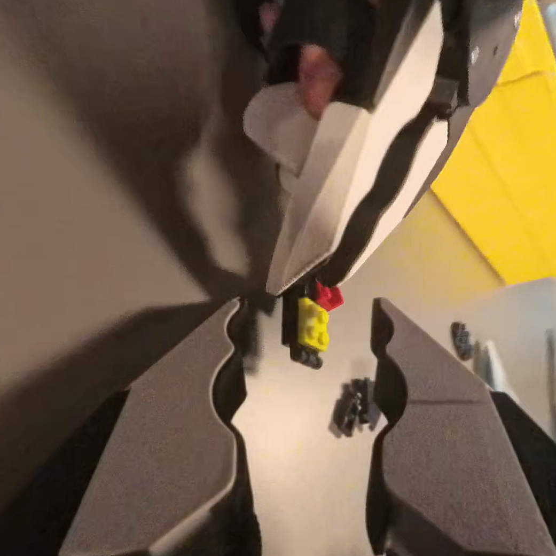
Of the spot at (474, 359) and the spot at (13, 95), the one sitting further away is the spot at (474, 359).
The depth of the spot at (148, 61) is 7 inches.
From the spot at (499, 116) to the spot at (474, 359) it is 7 inches.
Measured in 3D, the distance from the spot at (51, 361) to the spot at (13, 95) is 3 inches.
In the comparison between the spot at (170, 547) and the spot at (499, 116), the closer to the camera is the spot at (170, 547).
